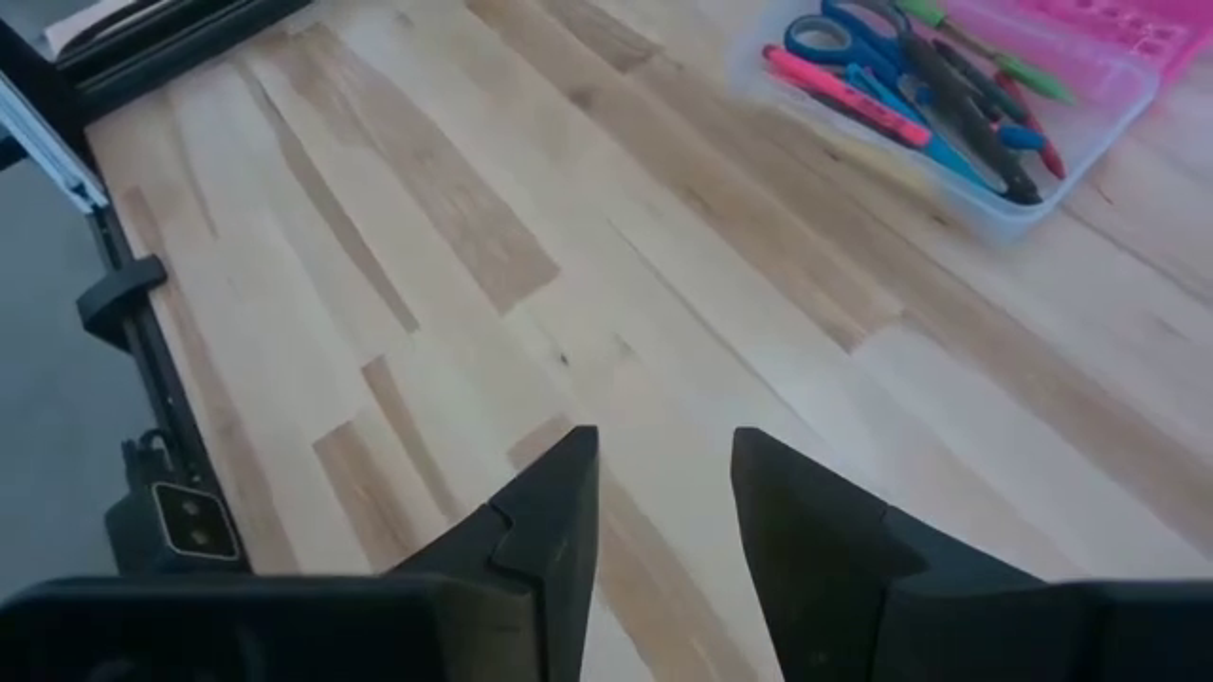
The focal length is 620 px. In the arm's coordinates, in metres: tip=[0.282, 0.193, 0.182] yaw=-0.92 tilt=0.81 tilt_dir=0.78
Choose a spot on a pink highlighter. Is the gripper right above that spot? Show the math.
Pink highlighter: at (798, 72)
Going straight down, the gripper lands at: (690, 569)
Offset right in the image ≈ 0.088 m
Offset up in the image ≈ 0.307 m
Image right, in the arm's axes = (cos(yaw), sin(yaw)) = (cos(-0.92), sin(-0.92)) = (0.606, -0.796)
Image up, in the arm's axes = (-sin(yaw), cos(yaw)) = (0.796, 0.606)
Move = offset right · image right + offset up · image up = 0.088 · (0.606, -0.796) + 0.307 · (0.796, 0.606) = (0.298, 0.116) m
New position = tip + move = (0.282, 0.193) + (0.298, 0.116) = (0.580, 0.309) m
Distance to move = √(0.298² + 0.116²) = 0.320 m
Lined up (within 0.02 m)? 0.320 ≥ 0.02, so no
